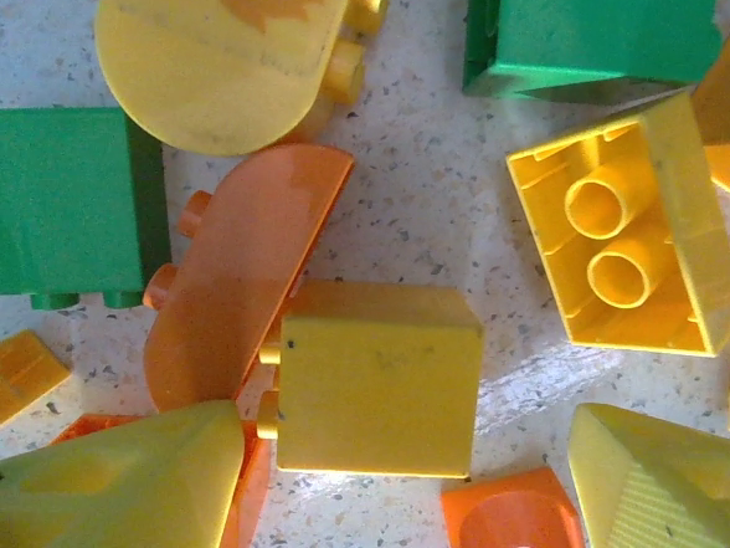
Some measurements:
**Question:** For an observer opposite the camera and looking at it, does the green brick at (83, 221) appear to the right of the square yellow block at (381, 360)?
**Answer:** Yes

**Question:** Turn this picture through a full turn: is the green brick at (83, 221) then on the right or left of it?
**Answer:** Left

